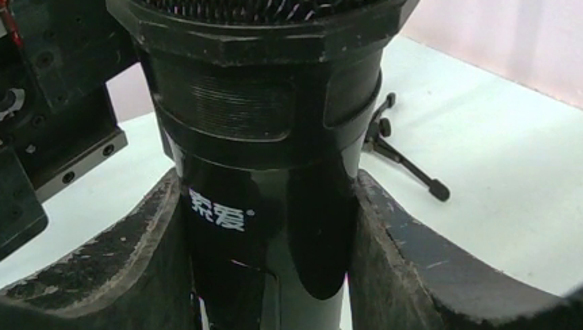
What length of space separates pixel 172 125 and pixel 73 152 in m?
0.155

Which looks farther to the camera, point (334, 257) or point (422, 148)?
point (422, 148)

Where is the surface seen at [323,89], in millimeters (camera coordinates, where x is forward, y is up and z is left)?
(86, 11, -5)

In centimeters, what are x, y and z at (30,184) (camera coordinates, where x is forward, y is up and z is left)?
(21.3, -0.7, 9.7)

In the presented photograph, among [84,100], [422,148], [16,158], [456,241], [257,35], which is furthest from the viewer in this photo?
[422,148]

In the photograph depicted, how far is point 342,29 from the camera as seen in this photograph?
0.258 ft

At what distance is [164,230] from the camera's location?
0.102m

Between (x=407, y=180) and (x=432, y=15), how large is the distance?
39.3 centimetres

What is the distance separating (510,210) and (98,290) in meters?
0.550

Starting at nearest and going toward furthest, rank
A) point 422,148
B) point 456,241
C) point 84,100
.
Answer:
1. point 84,100
2. point 456,241
3. point 422,148

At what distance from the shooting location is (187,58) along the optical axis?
0.083 meters

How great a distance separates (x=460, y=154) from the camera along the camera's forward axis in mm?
651

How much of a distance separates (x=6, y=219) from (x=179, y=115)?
0.487 feet

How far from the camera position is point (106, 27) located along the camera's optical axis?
201 mm

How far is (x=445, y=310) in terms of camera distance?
0.209 feet

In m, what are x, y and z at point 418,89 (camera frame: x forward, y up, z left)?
(0.789, 0.103, -0.171)

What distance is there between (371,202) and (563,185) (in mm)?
543

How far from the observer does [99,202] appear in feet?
2.039

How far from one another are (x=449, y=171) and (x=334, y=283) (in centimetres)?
52.6

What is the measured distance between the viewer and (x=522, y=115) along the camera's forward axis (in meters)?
0.713

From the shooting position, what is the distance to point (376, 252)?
9.6cm

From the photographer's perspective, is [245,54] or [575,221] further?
[575,221]
